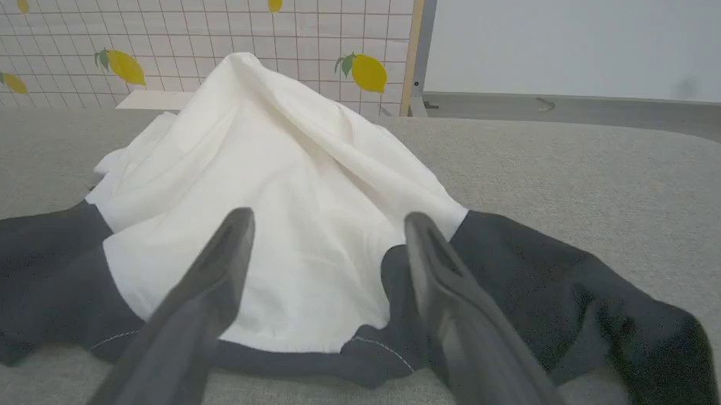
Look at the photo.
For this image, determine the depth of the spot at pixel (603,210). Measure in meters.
About 0.31 m
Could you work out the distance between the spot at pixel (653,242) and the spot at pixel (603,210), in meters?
About 0.04 m
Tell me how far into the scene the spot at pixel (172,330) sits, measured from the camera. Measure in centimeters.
About 6 cm
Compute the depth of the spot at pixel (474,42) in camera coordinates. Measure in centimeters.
About 101 cm
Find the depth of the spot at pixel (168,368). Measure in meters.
About 0.06 m
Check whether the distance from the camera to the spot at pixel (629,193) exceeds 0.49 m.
Nope
